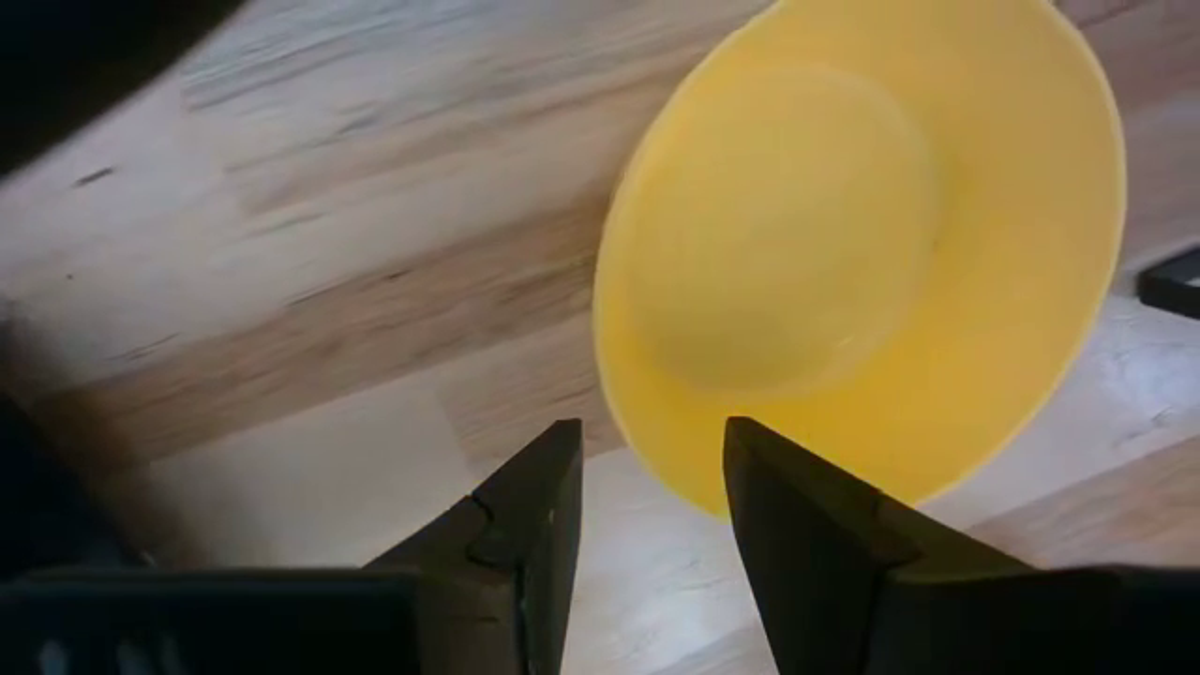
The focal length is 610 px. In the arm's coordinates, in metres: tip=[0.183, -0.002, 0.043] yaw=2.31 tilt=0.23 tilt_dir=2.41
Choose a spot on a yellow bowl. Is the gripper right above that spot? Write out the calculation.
Yellow bowl: at (869, 214)
Spot straight below the gripper: (620, 389)
Gap right in the picture ~ 0.071 m
Gap up in the picture ~ 0.034 m
Picture right, in the arm's axes = (cos(yaw), sin(yaw)) = (cos(2.31), sin(2.31)) = (-0.674, 0.739)
Picture up, in the arm's axes = (-sin(yaw), cos(yaw)) = (-0.739, -0.674)
Move = gap right * picture right + gap up * picture up = 0.071 * (-0.674, 0.739) + 0.034 * (-0.739, -0.674) = (-0.073, 0.030) m
New position = tip + move = (0.183, -0.002) + (-0.073, 0.030) = (0.110, 0.028) m
Length of the move = sqrt((-0.073)**2 + 0.030**2) = 0.079 m
Lined up (within 0.02 m)? 0.079 >= 0.02, so no
